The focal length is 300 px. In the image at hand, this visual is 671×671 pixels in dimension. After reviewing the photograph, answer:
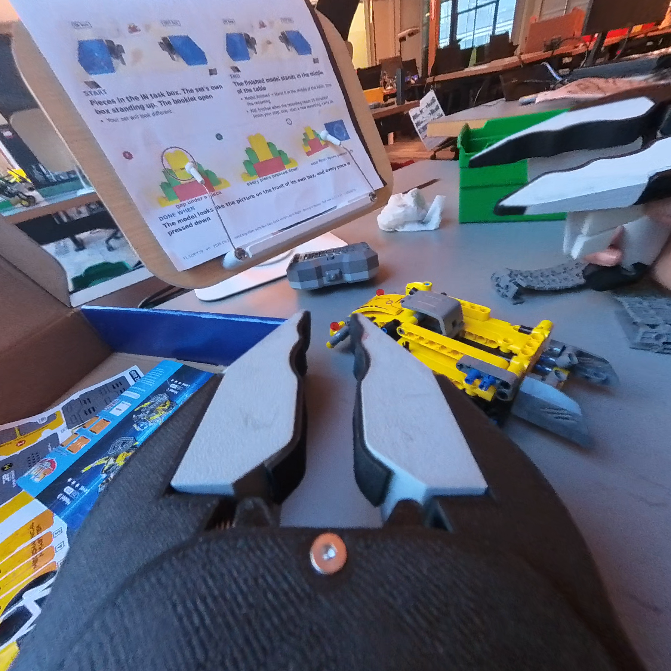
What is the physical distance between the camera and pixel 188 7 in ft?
0.965

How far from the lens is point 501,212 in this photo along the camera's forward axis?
178 millimetres

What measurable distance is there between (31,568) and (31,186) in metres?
1.789

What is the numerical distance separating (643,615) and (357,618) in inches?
6.30

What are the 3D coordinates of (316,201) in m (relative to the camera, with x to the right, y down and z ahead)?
(-0.022, -0.154, 0.352)

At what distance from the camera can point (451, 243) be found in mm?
412

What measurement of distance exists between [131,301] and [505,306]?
1.550 feet

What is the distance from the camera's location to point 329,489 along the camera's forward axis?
17.7 cm

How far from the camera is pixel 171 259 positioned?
27.2 cm

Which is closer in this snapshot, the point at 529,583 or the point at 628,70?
the point at 529,583

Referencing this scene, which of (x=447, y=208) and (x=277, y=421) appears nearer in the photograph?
(x=277, y=421)

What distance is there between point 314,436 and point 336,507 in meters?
0.050

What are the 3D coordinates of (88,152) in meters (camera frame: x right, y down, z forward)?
(-0.201, -0.148, 0.246)

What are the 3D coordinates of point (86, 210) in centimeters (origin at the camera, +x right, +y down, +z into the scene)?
(-119.3, -59.4, 144.5)

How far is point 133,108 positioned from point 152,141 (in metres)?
0.028

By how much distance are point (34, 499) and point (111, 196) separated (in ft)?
0.765

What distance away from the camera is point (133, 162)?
26.3cm

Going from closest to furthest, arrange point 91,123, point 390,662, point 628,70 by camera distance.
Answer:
point 390,662 → point 91,123 → point 628,70

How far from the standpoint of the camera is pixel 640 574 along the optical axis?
0.128m

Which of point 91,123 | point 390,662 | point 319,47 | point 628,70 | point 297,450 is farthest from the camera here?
point 628,70

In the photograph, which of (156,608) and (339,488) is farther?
(339,488)

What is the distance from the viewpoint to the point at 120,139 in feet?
0.848

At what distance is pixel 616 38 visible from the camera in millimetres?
2797
